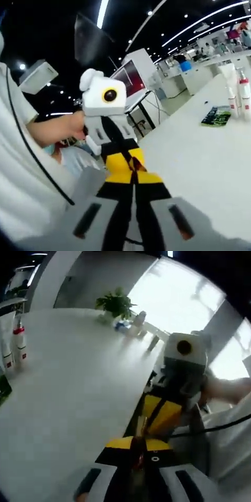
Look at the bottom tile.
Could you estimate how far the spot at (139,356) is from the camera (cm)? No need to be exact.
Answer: 70 centimeters
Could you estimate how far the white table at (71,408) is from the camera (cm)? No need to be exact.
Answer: 25 centimeters
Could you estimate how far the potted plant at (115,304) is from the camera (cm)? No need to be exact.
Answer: 87 centimeters
